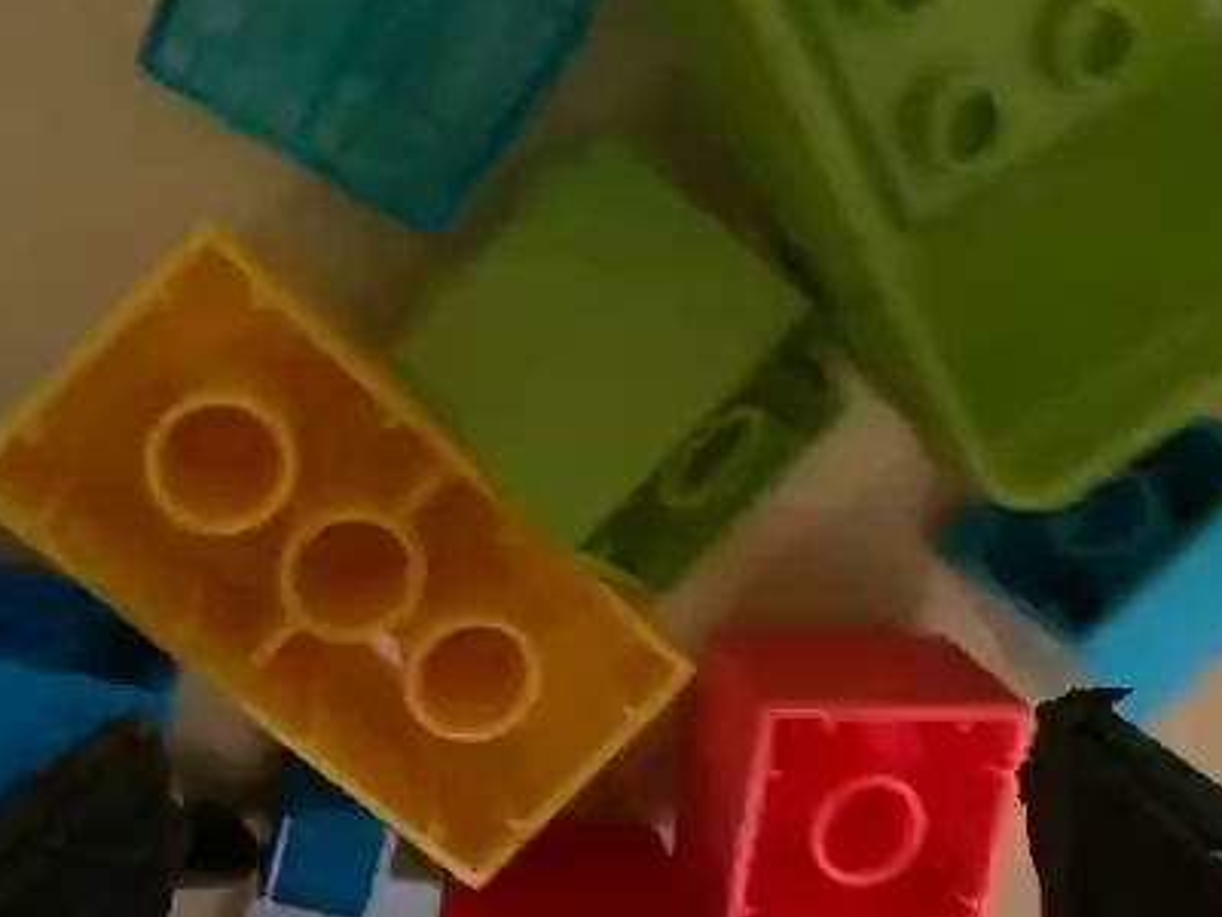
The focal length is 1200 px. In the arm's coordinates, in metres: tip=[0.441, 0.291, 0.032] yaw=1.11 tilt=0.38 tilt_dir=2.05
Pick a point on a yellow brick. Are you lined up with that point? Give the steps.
Yellow brick: pixel (331, 551)
Where the gripper would land: (542, 637)
Gap right in the image ≈ -0.021 m
Gap up in the image ≈ 0.010 m
Image right, in the arm's axes = (cos(yaw), sin(yaw)) = (cos(1.11), sin(1.11)) = (0.445, 0.896)
Image up, in the arm's axes = (-sin(yaw), cos(yaw)) = (-0.896, 0.445)
Move = gap right × image right + gap up × image up = -0.021 × (0.445, 0.896) + 0.010 × (-0.896, 0.445) = (-0.018, -0.014) m
Target = tip + move = (0.441, 0.291) + (-0.018, -0.014) = (0.423, 0.277) m
Length of the move = √((-0.018)² + (-0.014)²) = 0.023 m
Lined up (within 0.02 m)? 0.023 ≥ 0.02, so no
